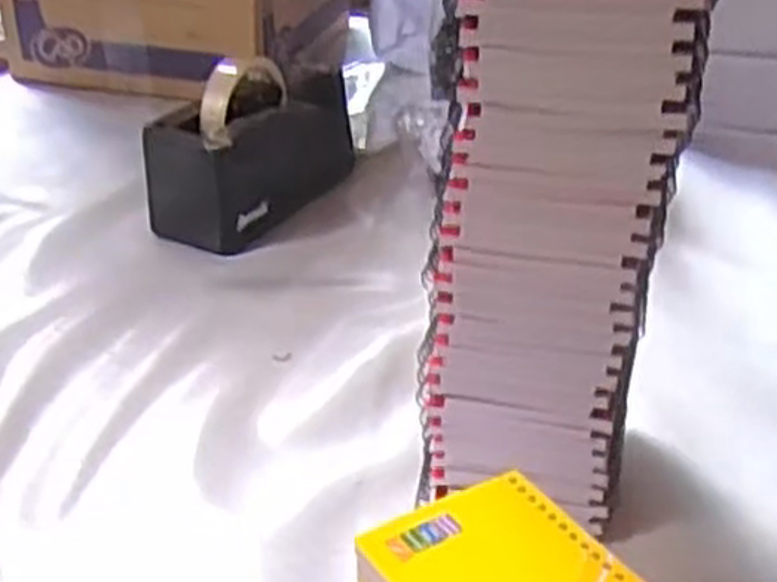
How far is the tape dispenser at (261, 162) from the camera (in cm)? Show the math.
Endpoints: (143, 162), (355, 162)
Physical span ≈ 17.3 cm
Span in the image = 355 − 143 = 212 px
Focal length ≈ 1050 px
Depth = focal length × physical span / span in the image = 1050 × 17.3 / 212 = 85.7 cm
